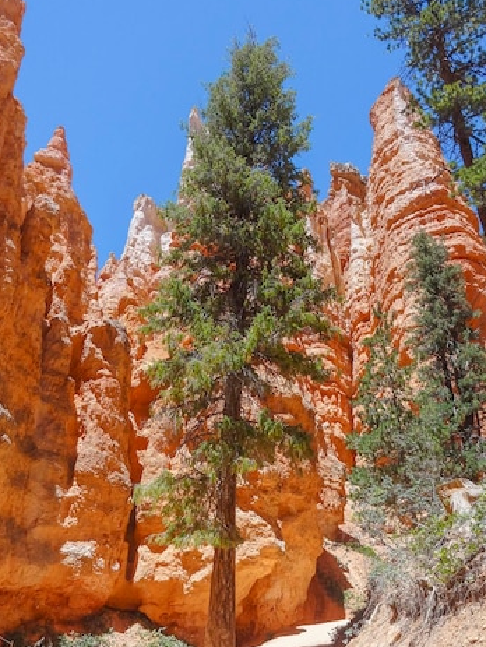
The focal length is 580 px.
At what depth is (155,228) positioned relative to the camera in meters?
36.0

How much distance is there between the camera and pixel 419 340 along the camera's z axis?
1818cm

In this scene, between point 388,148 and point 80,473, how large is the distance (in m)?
28.5

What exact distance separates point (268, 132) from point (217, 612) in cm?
1101

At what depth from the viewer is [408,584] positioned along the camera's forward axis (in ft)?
20.5

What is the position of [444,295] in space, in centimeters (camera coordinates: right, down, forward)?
(650, -90, 1862)

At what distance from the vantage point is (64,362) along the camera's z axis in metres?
15.2

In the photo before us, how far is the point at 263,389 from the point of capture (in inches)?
443

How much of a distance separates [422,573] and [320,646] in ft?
23.7

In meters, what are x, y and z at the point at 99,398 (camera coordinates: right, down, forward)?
(-3.87, 2.04, 15.57)

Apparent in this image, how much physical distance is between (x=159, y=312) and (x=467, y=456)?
320 inches

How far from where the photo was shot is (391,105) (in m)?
37.1

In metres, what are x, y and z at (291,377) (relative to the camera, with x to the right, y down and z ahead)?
(1.02, 1.15, 12.20)

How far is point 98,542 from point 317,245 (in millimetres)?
8828

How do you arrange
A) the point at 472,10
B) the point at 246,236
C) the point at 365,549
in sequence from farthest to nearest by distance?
the point at 472,10, the point at 246,236, the point at 365,549

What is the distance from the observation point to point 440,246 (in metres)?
20.1

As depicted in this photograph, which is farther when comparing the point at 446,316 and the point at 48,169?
the point at 48,169

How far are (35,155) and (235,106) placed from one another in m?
11.5

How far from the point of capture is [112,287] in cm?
2832

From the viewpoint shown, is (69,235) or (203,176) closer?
(203,176)

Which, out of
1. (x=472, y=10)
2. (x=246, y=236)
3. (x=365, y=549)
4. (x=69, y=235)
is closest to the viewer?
(x=365, y=549)

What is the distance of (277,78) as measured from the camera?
49.1 feet

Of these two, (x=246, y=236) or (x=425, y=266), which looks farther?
(x=425, y=266)
